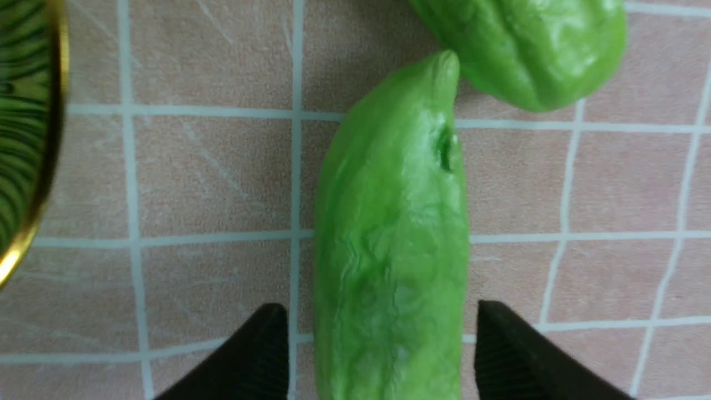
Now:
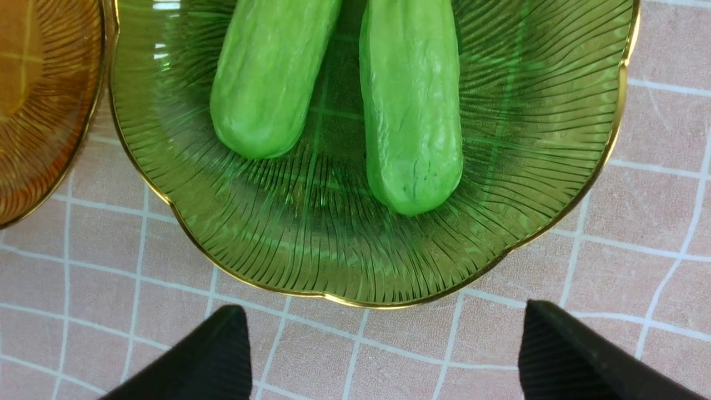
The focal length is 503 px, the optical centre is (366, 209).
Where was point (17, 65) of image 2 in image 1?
out of view
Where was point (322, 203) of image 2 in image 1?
out of view
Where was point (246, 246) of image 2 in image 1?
out of view
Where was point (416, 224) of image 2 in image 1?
out of view
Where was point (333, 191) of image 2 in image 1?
out of view
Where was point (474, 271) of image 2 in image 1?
out of view
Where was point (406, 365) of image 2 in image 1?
out of view
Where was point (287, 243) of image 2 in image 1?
out of view
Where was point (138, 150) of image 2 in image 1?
out of view
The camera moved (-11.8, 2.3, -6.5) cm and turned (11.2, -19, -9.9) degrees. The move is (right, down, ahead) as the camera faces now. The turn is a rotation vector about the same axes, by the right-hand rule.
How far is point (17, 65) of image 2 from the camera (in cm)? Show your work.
In image 1: out of view, so can't triangulate
Depth ≈ 30.4 cm
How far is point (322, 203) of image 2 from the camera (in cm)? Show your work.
In image 1: out of view, so can't triangulate
Depth ≈ 28.3 cm
